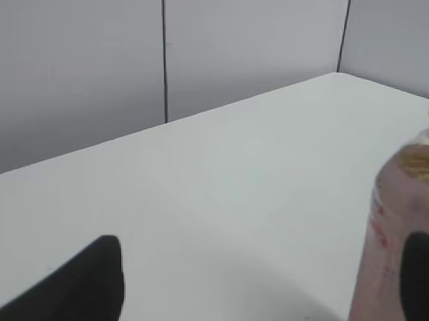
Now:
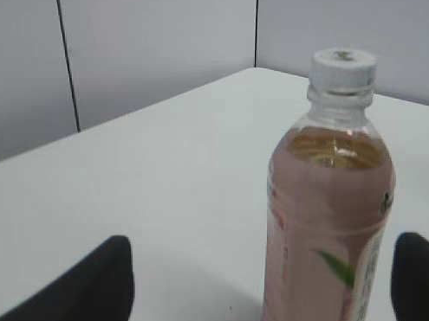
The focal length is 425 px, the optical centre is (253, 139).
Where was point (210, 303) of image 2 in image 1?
[287, 307]
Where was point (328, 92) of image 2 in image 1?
out of view
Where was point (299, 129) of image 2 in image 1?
[416, 147]
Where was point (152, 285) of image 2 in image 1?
[232, 281]
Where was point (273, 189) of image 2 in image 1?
[380, 206]
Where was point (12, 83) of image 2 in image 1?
[114, 71]
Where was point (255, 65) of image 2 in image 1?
[337, 70]
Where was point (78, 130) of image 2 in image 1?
[165, 121]
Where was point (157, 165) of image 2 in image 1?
[238, 163]
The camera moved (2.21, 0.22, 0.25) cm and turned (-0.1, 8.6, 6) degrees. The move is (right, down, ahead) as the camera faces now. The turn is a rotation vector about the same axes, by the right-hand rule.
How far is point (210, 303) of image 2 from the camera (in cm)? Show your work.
Match in image 1: (287, 307)
Lens distortion: small
With the camera's turn undone = (287, 307) rotated by (0.1, -8.6, -6) degrees = (240, 304)
Parallax in x = 240 - 210 = 30 px
Pixels from centre = 240 - 253 = -13 px
Depth = (focal length * move right - pixels from centre * move ahead) / parallax = (425 * 2.21 - (-13) * 0.25) / 30 = (939.25 - (-3.25)) / 30 = 942.5 / 30 = 31.4 cm
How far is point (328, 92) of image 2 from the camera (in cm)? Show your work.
Match in image 1: out of view, so can't triangulate
Estimated depth: about 19.0 cm
